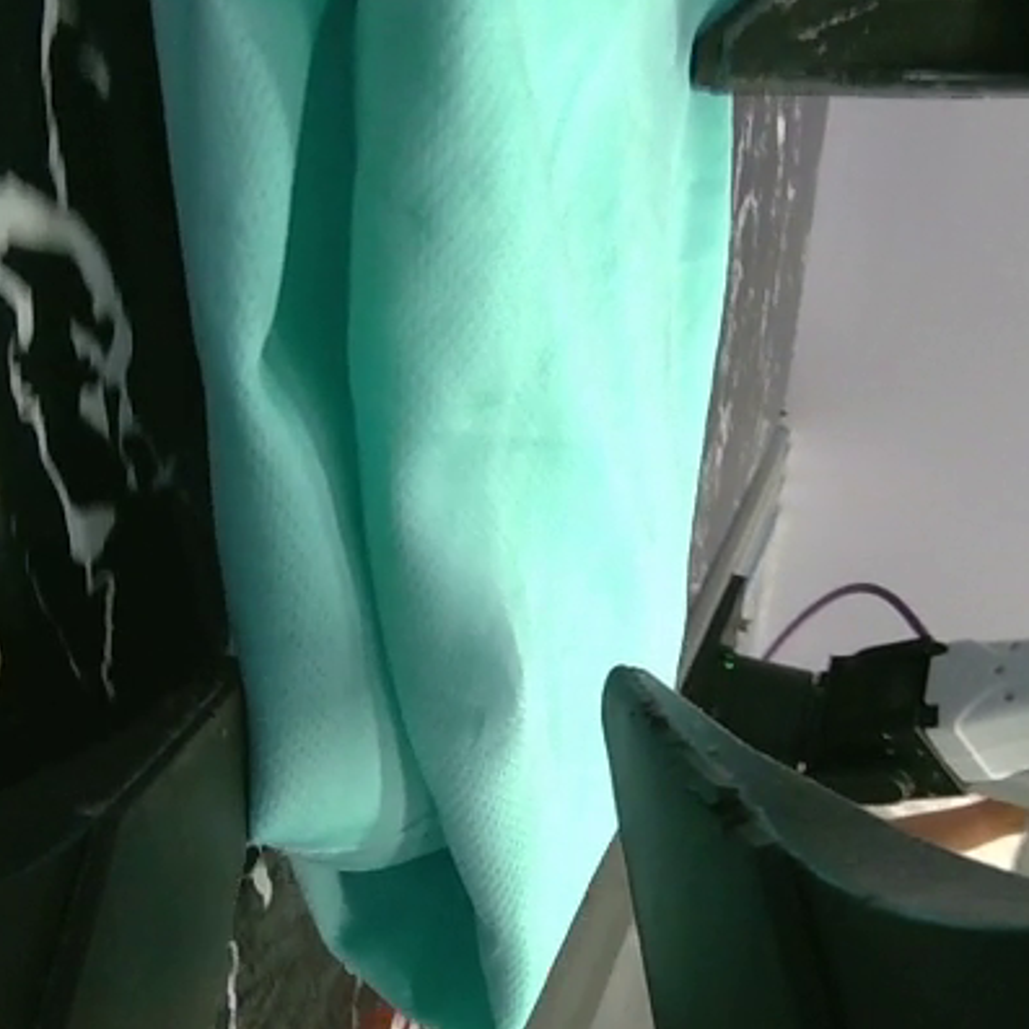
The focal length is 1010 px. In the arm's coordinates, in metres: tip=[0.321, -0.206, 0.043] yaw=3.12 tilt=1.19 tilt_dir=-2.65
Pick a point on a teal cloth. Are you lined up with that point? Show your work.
Teal cloth: at (452, 164)
Going straight down, the gripper lands at: (434, 692)
Gap right in the image ≈ 0.003 m
Gap up in the image ≈ 0.073 m
Image right, in the arm's axes = (cos(yaw), sin(yaw)) = (cos(3.12), sin(3.12)) = (-1.000, 0.022)
Image up, in the arm's axes = (-sin(yaw), cos(yaw)) = (-0.022, -1.000)
Move = gap right × image right + gap up × image up = 0.003 × (-1.000, 0.022) + 0.073 × (-0.022, -1.000) = (-0.005, -0.073) m
Target = tip + move = (0.321, -0.206) + (-0.005, -0.073) = (0.316, -0.279) m
Length of the move = √((-0.005)² + (-0.073)²) = 0.073 m
Lined up (within 0.02 m)? 0.073 ≥ 0.02, so no
